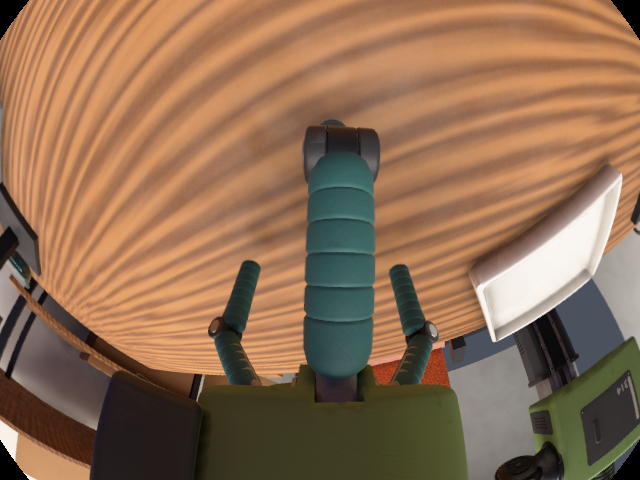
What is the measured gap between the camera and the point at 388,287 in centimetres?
19.7

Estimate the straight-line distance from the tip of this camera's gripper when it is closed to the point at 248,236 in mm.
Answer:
64

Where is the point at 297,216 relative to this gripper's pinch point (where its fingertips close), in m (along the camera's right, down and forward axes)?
(-0.019, -0.012, 0.017)

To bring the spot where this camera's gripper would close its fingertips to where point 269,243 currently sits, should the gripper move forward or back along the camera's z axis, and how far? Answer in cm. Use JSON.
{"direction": "forward", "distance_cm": 3.4}

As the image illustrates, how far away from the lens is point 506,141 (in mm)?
103

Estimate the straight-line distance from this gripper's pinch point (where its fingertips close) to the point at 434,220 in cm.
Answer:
8.0

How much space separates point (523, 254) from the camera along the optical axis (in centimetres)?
13.8

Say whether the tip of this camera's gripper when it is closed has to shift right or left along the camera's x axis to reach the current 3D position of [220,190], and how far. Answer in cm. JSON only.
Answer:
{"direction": "left", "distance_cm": 6.9}

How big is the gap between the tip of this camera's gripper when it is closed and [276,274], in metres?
0.077

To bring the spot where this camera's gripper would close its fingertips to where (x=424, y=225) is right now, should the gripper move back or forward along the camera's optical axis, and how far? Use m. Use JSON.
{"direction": "forward", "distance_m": 0.019}

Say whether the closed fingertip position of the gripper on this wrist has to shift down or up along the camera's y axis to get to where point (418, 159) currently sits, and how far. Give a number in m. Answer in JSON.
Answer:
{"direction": "up", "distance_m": 0.044}

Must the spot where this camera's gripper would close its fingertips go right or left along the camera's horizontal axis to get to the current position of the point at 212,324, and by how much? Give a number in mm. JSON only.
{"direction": "left", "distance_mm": 64}

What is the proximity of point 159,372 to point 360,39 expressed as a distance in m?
1.235

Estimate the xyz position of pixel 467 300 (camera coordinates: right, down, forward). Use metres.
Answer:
(0.170, 0.070, 0.217)

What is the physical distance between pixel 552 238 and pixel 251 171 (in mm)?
243

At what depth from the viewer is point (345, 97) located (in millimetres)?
99

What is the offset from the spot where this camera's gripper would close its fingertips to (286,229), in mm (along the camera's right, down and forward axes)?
(-27, -4, 25)

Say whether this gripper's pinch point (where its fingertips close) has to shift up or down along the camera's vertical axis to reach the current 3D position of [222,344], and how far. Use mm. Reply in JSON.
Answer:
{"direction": "down", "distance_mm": 56}

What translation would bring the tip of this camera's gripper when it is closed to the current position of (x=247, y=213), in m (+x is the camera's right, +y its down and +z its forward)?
(-0.053, -0.014, 0.016)

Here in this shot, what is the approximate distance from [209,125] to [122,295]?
304 millimetres
